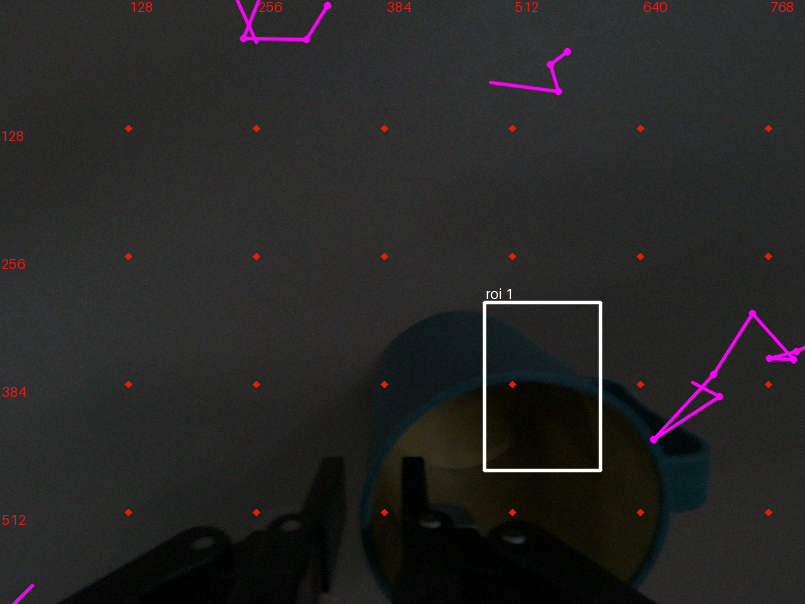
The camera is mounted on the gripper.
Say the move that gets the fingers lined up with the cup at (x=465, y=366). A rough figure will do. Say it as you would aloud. twenty-eight millimetres to the right, then forty-four millimetres up
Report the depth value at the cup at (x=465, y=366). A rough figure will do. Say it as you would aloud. one hundred thirty-nine millimetres
